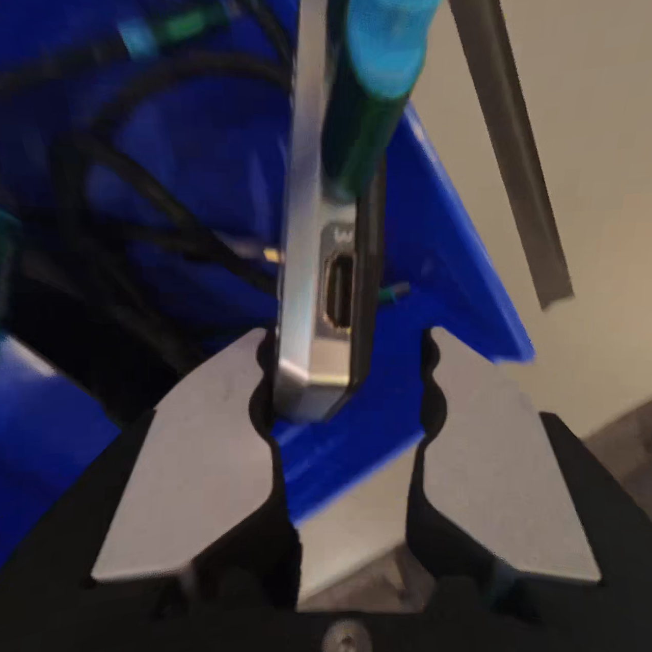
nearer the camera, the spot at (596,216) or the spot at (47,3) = The spot at (47,3).
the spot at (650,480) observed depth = 140 centimetres.
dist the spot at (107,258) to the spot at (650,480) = 188 centimetres.
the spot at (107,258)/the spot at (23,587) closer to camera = The spot at (23,587).
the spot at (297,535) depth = 31 centimetres.
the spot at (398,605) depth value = 141 centimetres.
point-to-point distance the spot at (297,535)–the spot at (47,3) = 32 centimetres.
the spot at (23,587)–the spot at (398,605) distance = 172 centimetres.
